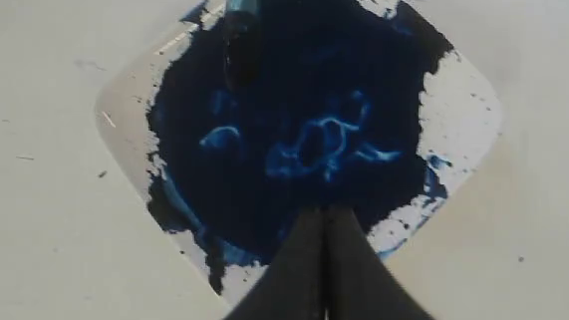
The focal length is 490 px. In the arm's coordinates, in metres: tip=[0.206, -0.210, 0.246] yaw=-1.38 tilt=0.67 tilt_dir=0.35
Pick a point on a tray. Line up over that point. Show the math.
Tray: at (468, 116)
Where the gripper would land: (361, 258)
Gap right in the image ≈ 0.079 m
Gap up in the image ≈ 0.097 m
Image right, in the arm's axes = (cos(yaw), sin(yaw)) = (cos(-1.38), sin(-1.38)) = (0.190, -0.982)
Image up, in the arm's axes = (-sin(yaw), cos(yaw)) = (0.982, 0.190)
Move = gap right * image right + gap up * image up = 0.079 * (0.190, -0.982) + 0.097 * (0.982, 0.190) = (0.110, -0.059) m
New position = tip + move = (0.206, -0.210) + (0.110, -0.059) = (0.316, -0.269) m
Distance to move = sqrt(0.110^2 + (-0.059)^2) = 0.125 m
Lined up to begin with (within 0.02 m)? 0.125 >= 0.02, so no
